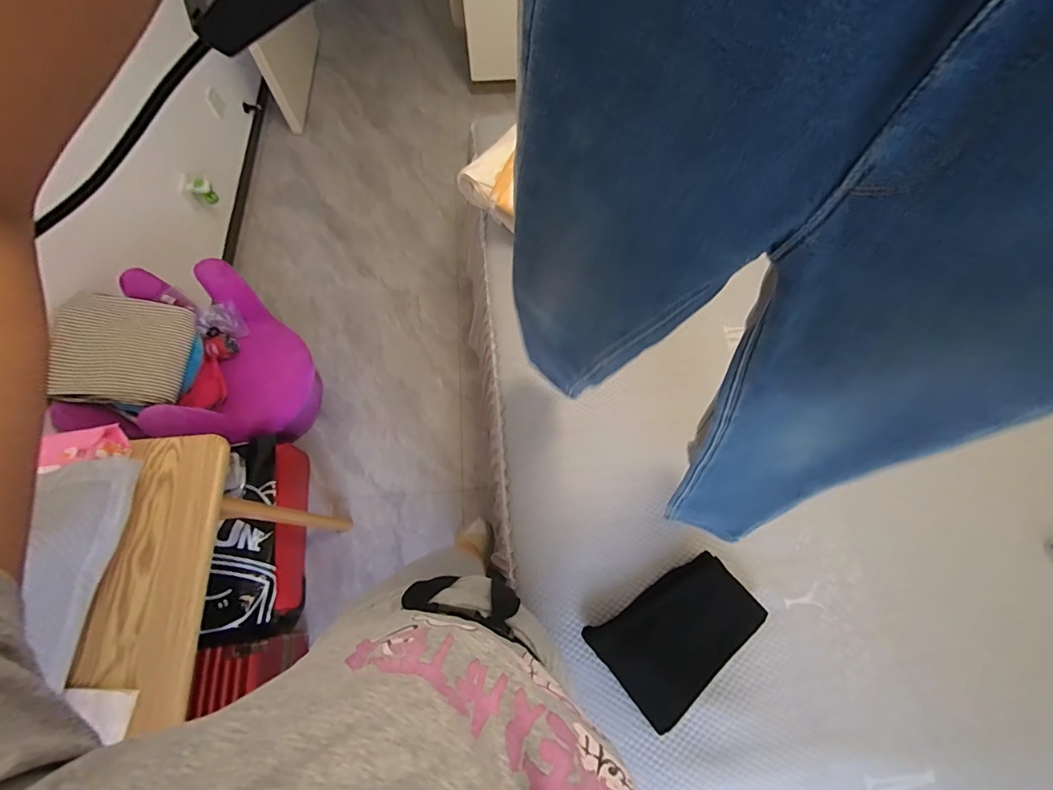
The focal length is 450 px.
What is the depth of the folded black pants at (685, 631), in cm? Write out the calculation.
Edges: (619, 684), (744, 586)
Physical size ~ 28.7 cm
Size in pixels = sqrt((744 - 619)**2 + (684 - 586)**2) = 159 px
Distance = focal length * physical size / size in pixels = 450 * 28.7 / 159 = 81.2 cm
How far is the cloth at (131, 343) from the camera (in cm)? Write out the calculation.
Edges: (49, 336), (196, 336)
Physical size ~ 35.0 cm
Size in pixels = 196 - 49 = 147 px
Distance = focal length * physical size / size in pixels = 450 * 35.0 / 147 = 107.1 cm
